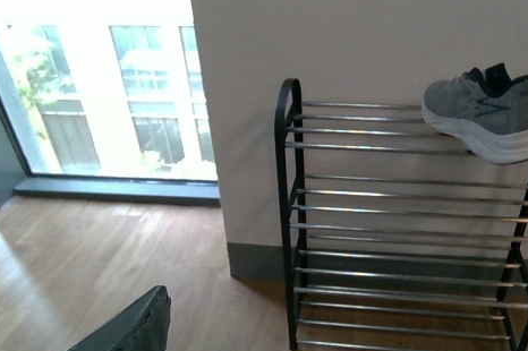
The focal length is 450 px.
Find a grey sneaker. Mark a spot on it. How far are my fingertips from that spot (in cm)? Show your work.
Where the fingertips would meet: pixel (356, 302), depth ≈ 10.0 cm
Grey sneaker: pixel (485, 110), depth ≈ 61.6 cm
Forward = object depth - fingertip depth = 61.6 - 10.0 = 51.6 cm
Right of the fingertips ≈ 21.7 cm
Down from the fingertips ≈ -14.7 cm
Distance = √(forward² + right² + down²) = √(51.6² + 21.7² + (-14.7)²) = 57.9 cm
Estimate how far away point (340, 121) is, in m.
0.893
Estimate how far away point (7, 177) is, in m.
1.509
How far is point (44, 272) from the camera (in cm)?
121.3
